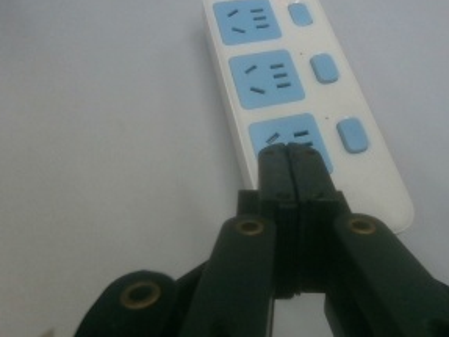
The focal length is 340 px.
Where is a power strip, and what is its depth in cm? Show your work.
Position in the image: (294, 101)
Edges: (235, 142), (359, 85)
Size in pixels = √((359 − 235)² + (142 − 85)²) = 136 px
True size ≈ 7.4 cm
Distance = focal length × true size ÷ size in pixels = 340 × 7.4 ÷ 136 = 18.5 cm
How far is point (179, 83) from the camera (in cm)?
21.0
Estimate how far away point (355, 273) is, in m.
0.061
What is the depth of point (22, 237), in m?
0.165
